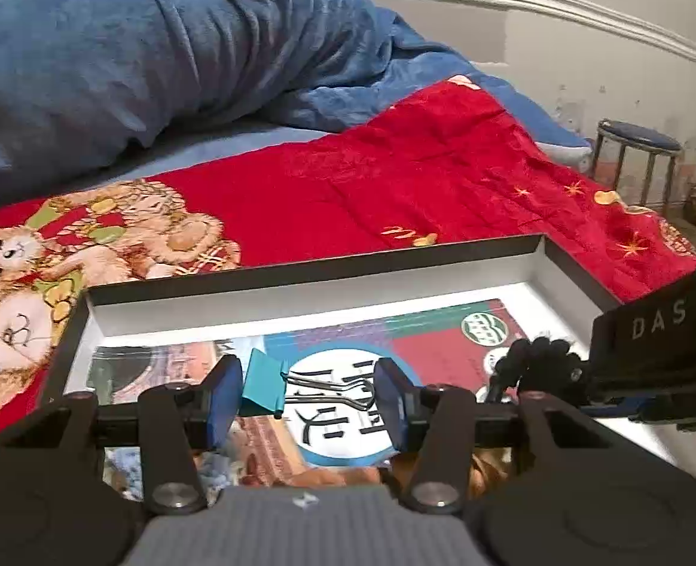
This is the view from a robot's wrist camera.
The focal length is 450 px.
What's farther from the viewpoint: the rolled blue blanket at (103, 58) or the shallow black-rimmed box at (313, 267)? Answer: The rolled blue blanket
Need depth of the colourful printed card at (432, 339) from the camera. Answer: 26.0 cm
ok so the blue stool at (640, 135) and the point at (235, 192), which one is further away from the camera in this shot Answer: The blue stool at (640, 135)
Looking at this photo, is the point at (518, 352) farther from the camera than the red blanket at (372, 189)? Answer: No
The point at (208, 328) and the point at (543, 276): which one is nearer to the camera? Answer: The point at (208, 328)
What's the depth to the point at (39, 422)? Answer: 7.4 cm
